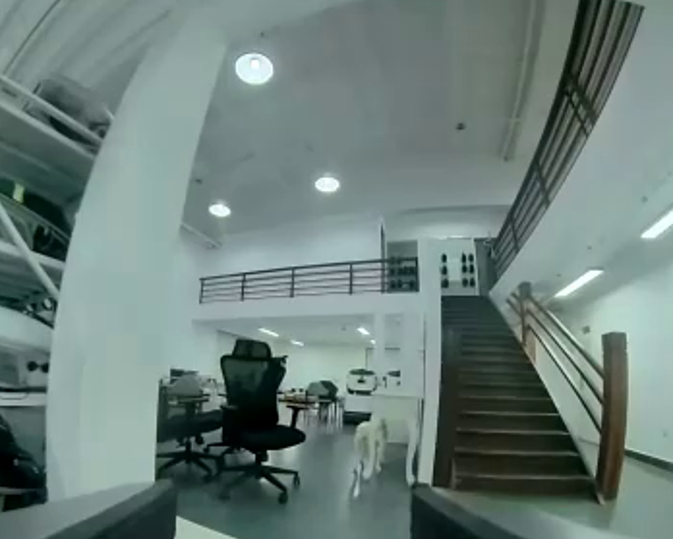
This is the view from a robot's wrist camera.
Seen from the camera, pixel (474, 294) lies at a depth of 6.0 meters.
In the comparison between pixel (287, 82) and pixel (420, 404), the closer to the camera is pixel (420, 404).
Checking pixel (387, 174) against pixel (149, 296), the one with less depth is pixel (149, 296).
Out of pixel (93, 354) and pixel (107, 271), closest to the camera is pixel (93, 354).
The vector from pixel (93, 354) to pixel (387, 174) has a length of 6.4 meters.
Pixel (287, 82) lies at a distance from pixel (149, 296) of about 5.0 meters.
